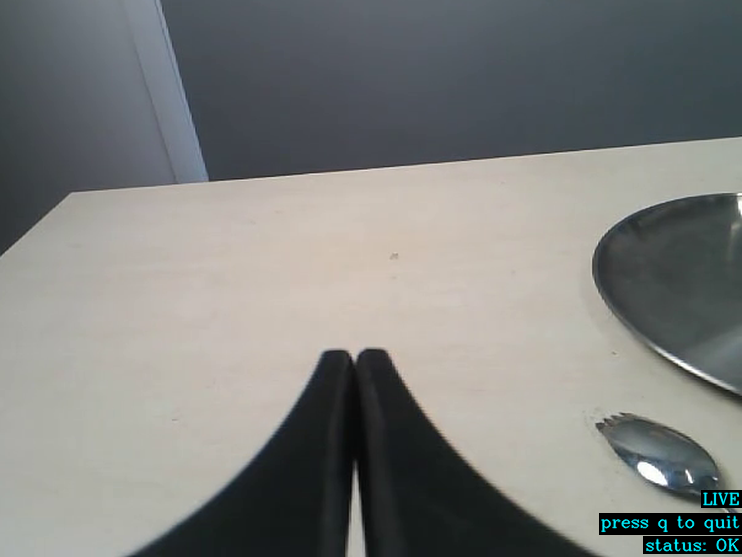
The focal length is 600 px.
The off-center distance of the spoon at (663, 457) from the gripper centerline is 16.3 cm right.
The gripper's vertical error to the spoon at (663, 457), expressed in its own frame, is 14.8 cm down.
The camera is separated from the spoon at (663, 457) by 31.7 cm.
